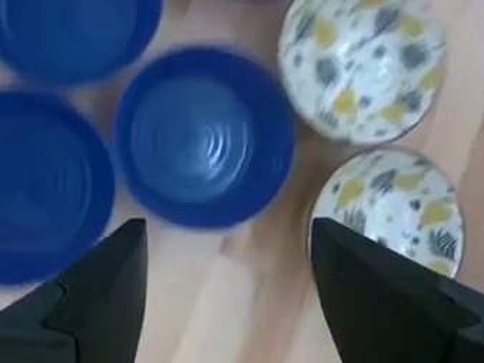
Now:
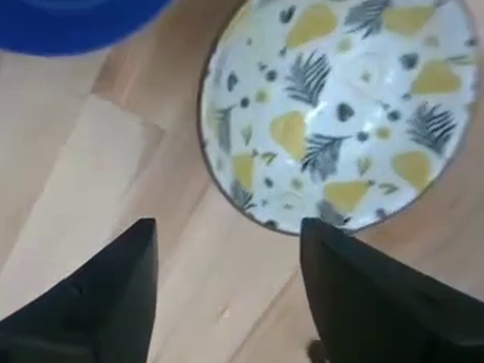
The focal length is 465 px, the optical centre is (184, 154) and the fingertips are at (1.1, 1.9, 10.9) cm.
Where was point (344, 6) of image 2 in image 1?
[367, 178]
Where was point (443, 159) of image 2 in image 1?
[456, 262]
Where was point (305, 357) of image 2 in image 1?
out of view
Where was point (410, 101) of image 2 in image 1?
[422, 229]
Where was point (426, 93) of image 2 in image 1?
[431, 223]
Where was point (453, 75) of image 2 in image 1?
[445, 209]
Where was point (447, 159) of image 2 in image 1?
[458, 261]
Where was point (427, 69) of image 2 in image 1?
[428, 208]
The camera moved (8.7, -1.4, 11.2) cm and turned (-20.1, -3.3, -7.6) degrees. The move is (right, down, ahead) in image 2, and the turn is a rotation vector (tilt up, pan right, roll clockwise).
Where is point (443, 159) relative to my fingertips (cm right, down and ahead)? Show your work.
Match in image 1: (456, 262)
Lens distortion: small, but there's too little parallax to triangulate reliably
Estimated depth: about 19.8 cm
Right of the camera = (x - centre x) * depth / focal length = (443 - 184) * 19.8 / 465 = 11.0 cm
Down from the camera = (y - centre y) * depth / focal length = (159 - 154) * 19.8 / 465 = 0.2 cm
From the fingertips = (right, down, depth) - fingertips = (11.0, 0.2, 19.8) - (1.1, 1.9, 10.9) = (9.9, -1.7, 8.9) cm
If I closed now, would that point be between the fingertips? no
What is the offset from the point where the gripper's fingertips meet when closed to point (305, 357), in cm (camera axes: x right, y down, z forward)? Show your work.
Match in image 1: out of view, so can't triangulate
Estimated depth: about 29.9 cm
Right of the camera: about 7.9 cm
Down from the camera: about 13.2 cm
From the fingertips = (right, down, depth) - fingertips = (7.9, 13.2, 29.9) - (1.1, 1.9, 10.9) = (6.8, 11.3, 19.0) cm
If I closed now, would that point be between the fingertips? no
